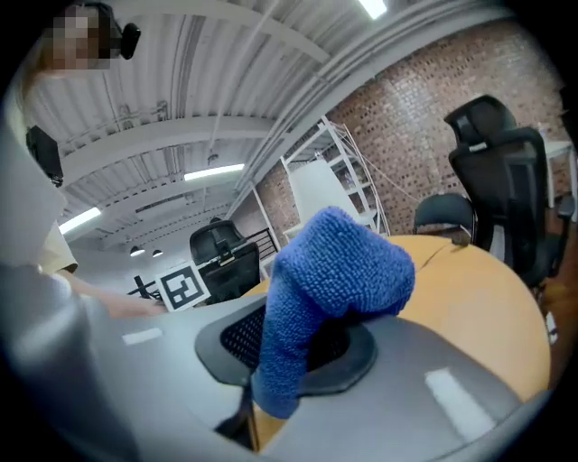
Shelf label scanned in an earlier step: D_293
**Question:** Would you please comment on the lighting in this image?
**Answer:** Bright indoor lighting from ceiling lights

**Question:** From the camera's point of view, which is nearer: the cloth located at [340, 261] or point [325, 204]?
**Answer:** cloth located at [340, 261]

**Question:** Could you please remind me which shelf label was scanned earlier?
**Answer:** D_293

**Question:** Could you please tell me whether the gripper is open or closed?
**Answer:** Closed on a cloth

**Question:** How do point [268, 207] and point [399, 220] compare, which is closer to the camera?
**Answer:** point [399, 220]

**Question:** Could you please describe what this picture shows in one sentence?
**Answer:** A gripper holds a blue cloth near a round, light wooden table in a room with black office chairs, a brick wall and a white ribbed ceiling.

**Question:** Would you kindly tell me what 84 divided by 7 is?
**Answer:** 12

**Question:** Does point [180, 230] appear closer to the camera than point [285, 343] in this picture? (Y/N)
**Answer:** N

